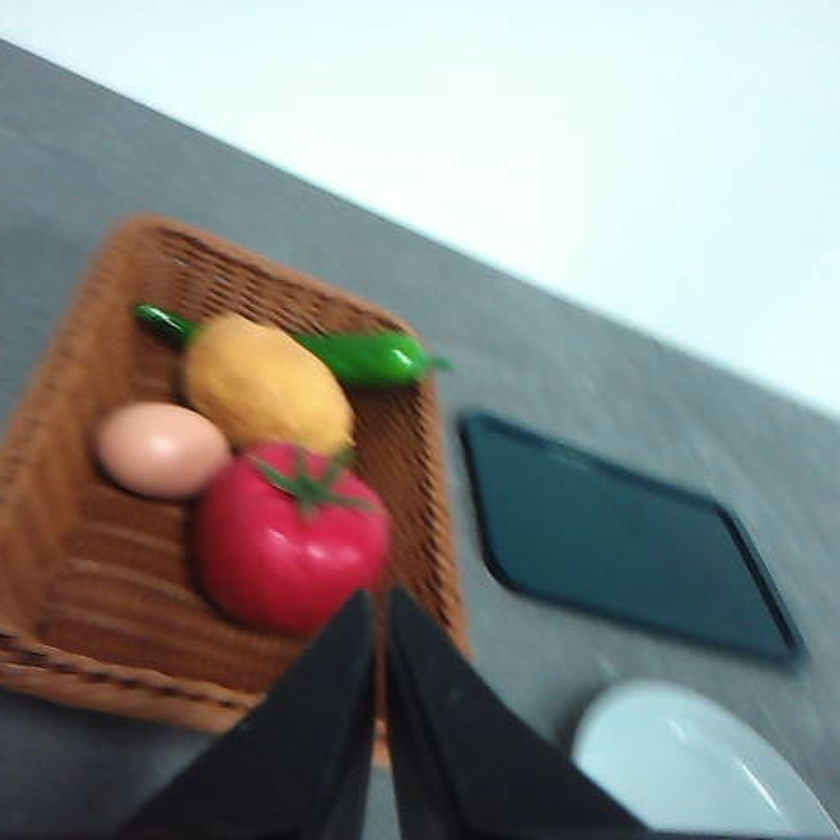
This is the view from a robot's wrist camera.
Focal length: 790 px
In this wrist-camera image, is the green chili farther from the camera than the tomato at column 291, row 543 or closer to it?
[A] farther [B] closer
[A]
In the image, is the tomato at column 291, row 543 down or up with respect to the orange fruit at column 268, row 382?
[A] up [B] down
[B]
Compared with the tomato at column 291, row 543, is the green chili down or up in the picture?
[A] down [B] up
[B]
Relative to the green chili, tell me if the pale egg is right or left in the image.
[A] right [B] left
[B]
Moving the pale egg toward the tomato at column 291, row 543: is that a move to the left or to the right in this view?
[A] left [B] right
[B]
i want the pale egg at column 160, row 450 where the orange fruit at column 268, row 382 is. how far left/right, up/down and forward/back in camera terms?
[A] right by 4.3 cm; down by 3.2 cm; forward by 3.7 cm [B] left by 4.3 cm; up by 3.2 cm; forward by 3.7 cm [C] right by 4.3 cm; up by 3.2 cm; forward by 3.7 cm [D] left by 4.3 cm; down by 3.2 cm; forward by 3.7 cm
[C]
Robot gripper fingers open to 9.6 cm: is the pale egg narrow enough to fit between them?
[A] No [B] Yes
[B]
